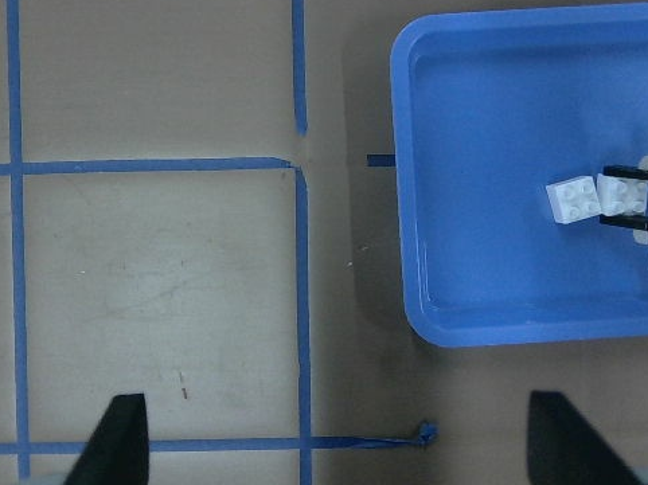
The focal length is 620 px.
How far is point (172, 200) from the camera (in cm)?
52.8
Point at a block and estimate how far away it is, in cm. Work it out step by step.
Location: (574, 200)
Edges: (552, 205), (596, 193)
Size in pixels = sqrt((596 - 552)^2 + (205 - 193)^2) = 46 px
True size: about 3.6 cm
Depth = focal length * true size / size in pixels = 620 * 3.6 / 46 = 48.5 cm
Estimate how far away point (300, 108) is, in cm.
52.7
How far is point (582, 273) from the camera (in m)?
0.527
